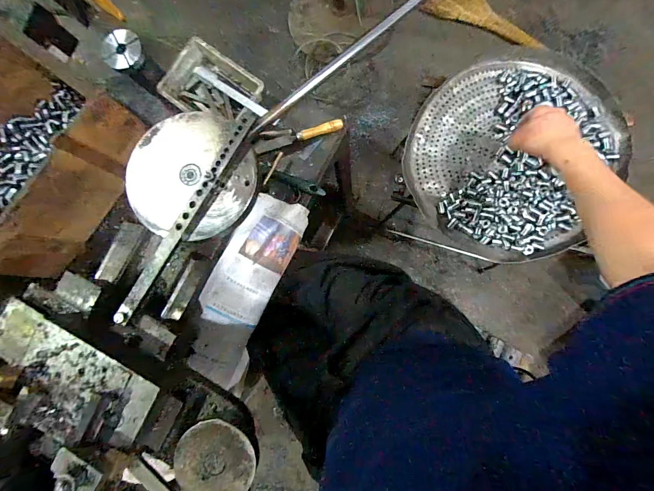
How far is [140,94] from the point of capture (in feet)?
1.854

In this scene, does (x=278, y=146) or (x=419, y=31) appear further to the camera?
(x=419, y=31)

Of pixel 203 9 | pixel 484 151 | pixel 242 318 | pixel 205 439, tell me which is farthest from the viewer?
pixel 203 9

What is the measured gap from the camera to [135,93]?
0.554m

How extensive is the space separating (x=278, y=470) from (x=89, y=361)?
38.4 cm

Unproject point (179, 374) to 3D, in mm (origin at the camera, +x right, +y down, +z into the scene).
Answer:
(-204, 178, 433)

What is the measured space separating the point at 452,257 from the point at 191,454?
1.100 m

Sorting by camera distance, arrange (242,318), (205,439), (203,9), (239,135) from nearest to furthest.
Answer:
(205,439), (239,135), (242,318), (203,9)

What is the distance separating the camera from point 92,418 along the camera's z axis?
365mm

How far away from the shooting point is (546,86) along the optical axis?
0.587m

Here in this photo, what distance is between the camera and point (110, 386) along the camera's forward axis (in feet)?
1.211

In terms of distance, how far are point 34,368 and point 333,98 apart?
1279 millimetres

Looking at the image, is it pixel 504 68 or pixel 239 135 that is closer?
pixel 239 135

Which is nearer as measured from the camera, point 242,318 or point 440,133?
point 242,318

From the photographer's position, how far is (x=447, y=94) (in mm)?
610

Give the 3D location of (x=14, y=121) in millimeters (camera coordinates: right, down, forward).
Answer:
(-580, -230, 580)

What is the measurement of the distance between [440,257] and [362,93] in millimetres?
768

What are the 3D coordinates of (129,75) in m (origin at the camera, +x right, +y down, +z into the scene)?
(-0.347, -0.299, 0.550)

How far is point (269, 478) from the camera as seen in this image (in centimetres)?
55.4

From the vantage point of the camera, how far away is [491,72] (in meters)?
0.607

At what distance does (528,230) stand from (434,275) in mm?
702

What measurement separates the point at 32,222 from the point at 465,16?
162.1 centimetres

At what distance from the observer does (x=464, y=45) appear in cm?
136.7
